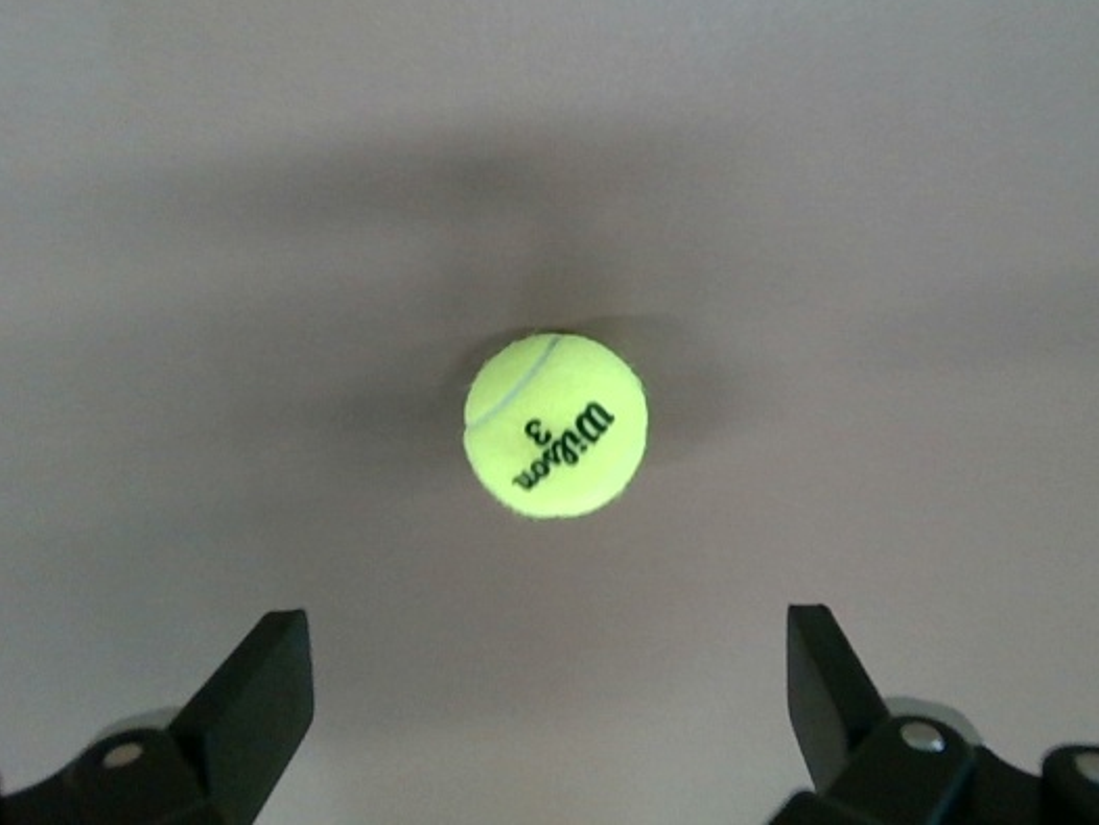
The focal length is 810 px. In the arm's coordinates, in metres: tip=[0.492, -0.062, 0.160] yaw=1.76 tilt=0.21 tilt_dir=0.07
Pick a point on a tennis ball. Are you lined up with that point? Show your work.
Tennis ball: pixel (558, 408)
Spot straight below the gripper: (574, 397)
Error right in the picture ≈ -0.006 m
Error up in the picture ≈ -0.003 m
Picture right, in the arm's axes = (cos(yaw), sin(yaw)) = (cos(1.76), sin(1.76)) = (-0.188, 0.982)
Picture up, in the arm's axes = (-sin(yaw), cos(yaw)) = (-0.982, -0.188)
Move = error right * picture right + error up * picture up = -0.006 * (-0.188, 0.982) + (-0.003) * (-0.982, -0.188) = (0.004, -0.005) m
New position = tip + move = (0.492, -0.062) + (0.004, -0.005) = (0.496, -0.067) m
Length of the move = sqrt(0.004^2 + (-0.005)^2) = 0.006 m
Lined up (within 0.02 m)? 0.006 < 0.02, so yes
